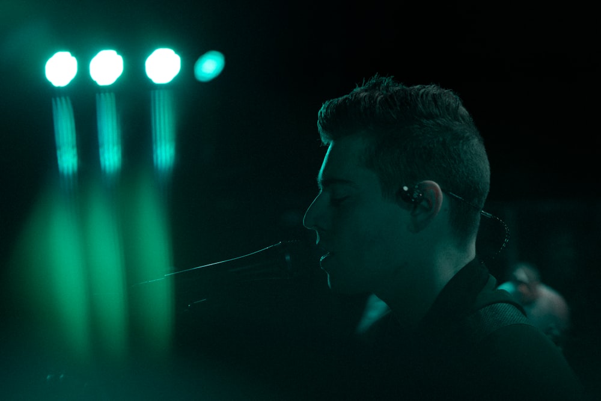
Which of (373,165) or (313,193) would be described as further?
(313,193)

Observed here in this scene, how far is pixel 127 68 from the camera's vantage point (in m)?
2.78

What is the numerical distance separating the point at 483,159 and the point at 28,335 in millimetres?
1154

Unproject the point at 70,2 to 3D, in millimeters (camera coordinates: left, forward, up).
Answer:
(1375, 2623, 1183)

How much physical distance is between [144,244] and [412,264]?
2402mm

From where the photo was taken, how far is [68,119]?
2947 millimetres

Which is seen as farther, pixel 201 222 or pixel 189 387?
pixel 201 222

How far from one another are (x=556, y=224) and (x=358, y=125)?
268 centimetres

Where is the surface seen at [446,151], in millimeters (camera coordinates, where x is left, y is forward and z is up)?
(-389, 1170, 130)

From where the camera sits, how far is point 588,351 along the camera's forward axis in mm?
3084

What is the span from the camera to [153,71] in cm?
279

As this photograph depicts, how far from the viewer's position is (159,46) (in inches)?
106

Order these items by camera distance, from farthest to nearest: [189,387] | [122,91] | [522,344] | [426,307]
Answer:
[122,91]
[189,387]
[426,307]
[522,344]

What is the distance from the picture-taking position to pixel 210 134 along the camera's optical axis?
3018 millimetres

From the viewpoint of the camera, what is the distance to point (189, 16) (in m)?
2.65

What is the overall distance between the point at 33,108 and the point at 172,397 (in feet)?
6.88

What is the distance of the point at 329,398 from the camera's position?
2.12 metres

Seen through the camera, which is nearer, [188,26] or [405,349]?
[405,349]

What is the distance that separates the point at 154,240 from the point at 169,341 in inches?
48.8

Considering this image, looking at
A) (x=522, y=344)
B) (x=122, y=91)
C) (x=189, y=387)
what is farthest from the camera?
(x=122, y=91)

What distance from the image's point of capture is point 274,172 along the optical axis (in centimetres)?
307

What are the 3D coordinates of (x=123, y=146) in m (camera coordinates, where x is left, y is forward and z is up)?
(1.21, 3.00, 0.37)

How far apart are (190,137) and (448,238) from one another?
88.8 inches
